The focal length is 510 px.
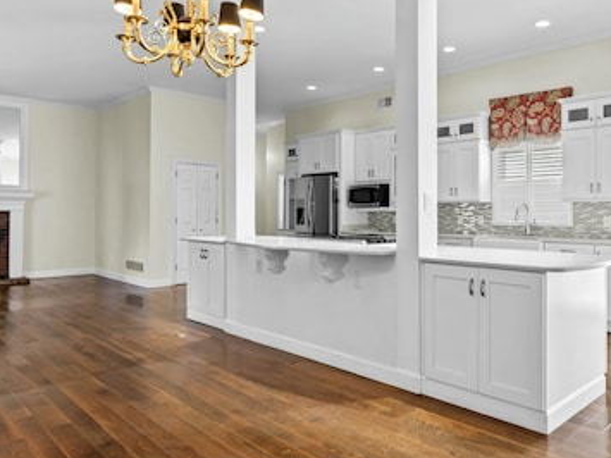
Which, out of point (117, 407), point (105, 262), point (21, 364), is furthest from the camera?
point (105, 262)

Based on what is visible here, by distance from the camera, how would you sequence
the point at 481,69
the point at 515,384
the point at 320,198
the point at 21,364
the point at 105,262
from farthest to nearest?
the point at 105,262
the point at 320,198
the point at 481,69
the point at 21,364
the point at 515,384

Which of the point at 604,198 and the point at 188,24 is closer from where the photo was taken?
the point at 188,24

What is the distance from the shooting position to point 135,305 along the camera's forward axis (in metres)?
6.66

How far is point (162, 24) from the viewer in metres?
3.16

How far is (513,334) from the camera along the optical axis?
272cm

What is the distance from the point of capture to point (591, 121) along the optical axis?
190 inches

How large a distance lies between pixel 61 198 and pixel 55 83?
233 cm

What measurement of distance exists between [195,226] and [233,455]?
6458 millimetres

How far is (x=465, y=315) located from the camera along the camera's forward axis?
2982 millimetres

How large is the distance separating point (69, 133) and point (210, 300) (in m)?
5.72

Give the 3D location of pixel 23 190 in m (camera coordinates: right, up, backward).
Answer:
(-4.49, 0.65, -9.13)

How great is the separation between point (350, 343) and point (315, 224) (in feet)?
14.3

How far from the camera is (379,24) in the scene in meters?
5.10

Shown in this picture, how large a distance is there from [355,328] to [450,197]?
10.1ft

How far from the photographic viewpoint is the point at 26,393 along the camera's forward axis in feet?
11.9

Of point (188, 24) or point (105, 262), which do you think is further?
point (105, 262)

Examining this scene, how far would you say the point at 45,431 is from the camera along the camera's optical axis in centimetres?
302

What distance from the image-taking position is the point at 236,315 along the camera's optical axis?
5.02 metres

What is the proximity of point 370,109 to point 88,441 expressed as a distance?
6.09 metres

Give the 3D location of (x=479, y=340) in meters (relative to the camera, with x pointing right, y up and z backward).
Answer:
(1.03, -0.65, -2.91)

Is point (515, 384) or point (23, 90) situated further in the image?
point (23, 90)

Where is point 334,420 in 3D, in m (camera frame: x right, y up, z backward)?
(0.18, -1.08, -2.94)
